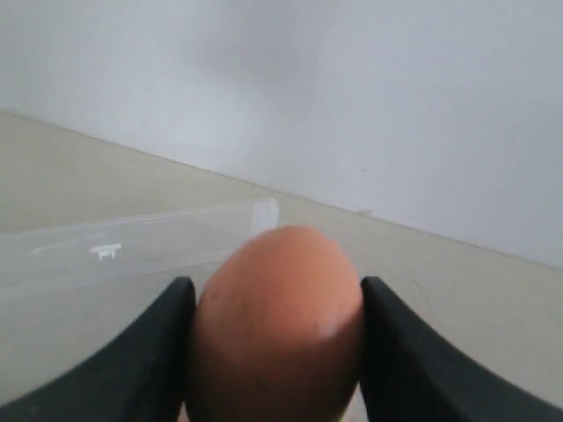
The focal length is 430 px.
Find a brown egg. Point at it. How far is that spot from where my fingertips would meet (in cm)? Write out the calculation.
Where the fingertips would meet: at (278, 308), depth ≈ 12.0 cm
Brown egg: at (278, 329), depth ≈ 8.7 cm
Forward = object depth - fingertip depth = 8.7 - 12.0 = -3.3 cm
Right of the fingertips ≈ 0.0 cm
Down from the fingertips ≈ -0.5 cm
Straight-line distance = √(forward² + right² + down²) = √((-3.3)² + 0.0² + (-0.5)²) = 3.3 cm
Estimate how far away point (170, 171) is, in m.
0.643
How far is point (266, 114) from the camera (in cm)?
55.6
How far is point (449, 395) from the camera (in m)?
0.067
